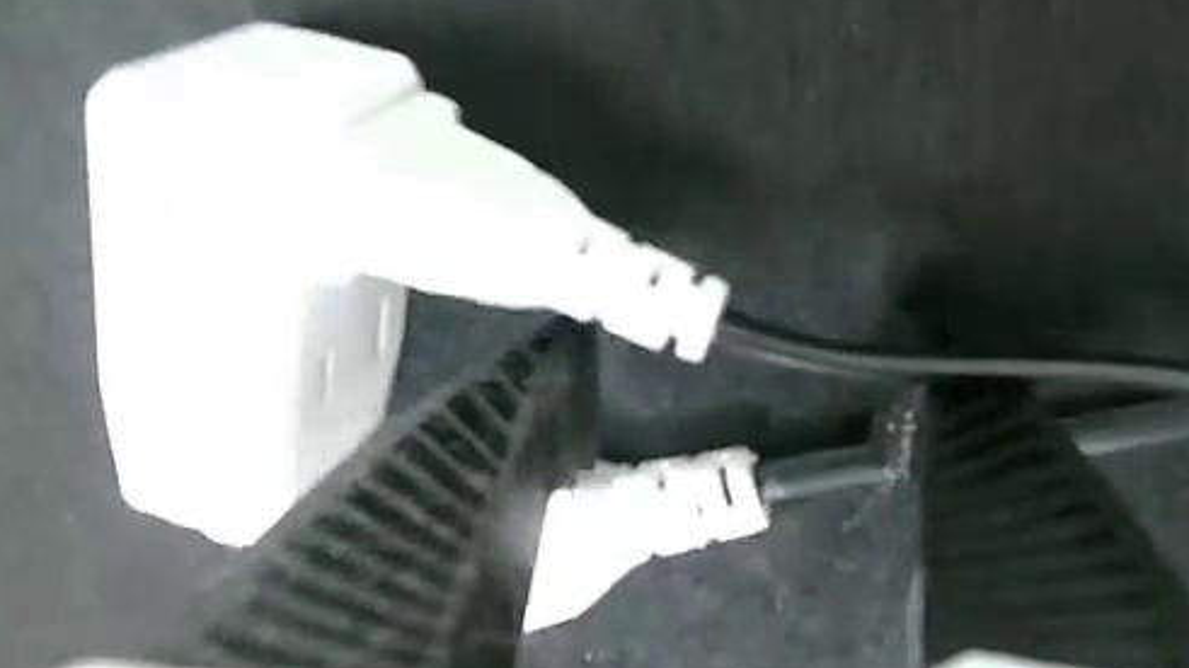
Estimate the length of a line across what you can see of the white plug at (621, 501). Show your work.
Actual span ≈ 1.2 cm
Opposite edges: (604, 463), (648, 560)
Apparent span = √((648 − 604)² + (560 − 463)²) = 107 px
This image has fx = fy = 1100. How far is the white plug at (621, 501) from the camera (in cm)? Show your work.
Distance = focal length × actual span ÷ apparent span = 1100 × 1.2 ÷ 107 = 12.3 cm
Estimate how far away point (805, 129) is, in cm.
11.1
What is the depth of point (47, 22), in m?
0.13
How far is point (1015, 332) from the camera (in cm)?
11.5
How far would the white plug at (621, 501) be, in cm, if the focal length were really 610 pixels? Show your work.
Distance = focal length × actual span ÷ apparent span = 610 × 1.2 ÷ 107 = 6.8 cm
